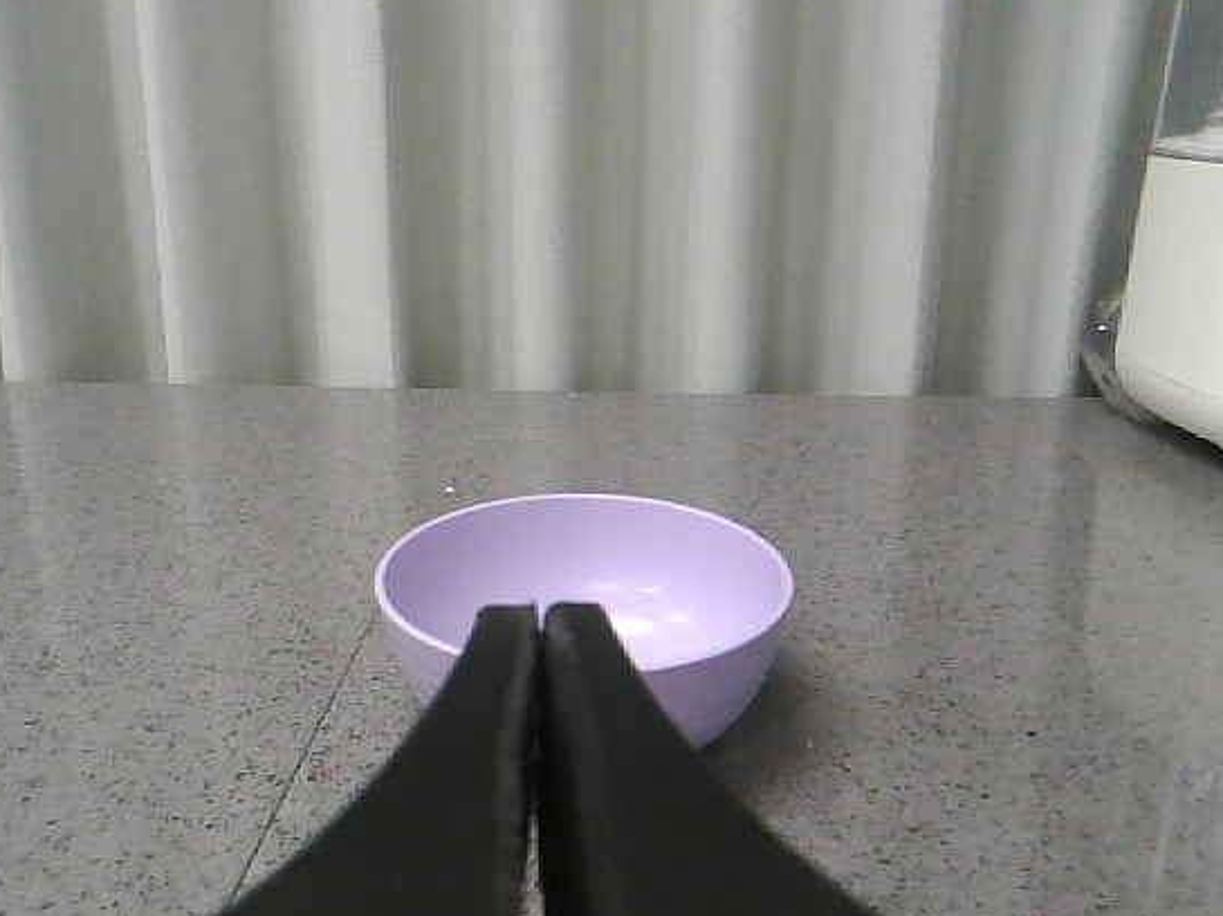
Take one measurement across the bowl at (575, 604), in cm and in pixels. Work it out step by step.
True size: about 12.7 cm
Edge pixels: (378, 572), (774, 638)
Apparent size = sqrt((774 - 378)^2 + (638 - 572)^2) = 401 px
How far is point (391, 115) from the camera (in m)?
0.74
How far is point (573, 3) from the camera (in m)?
0.72
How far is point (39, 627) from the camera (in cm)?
44.6
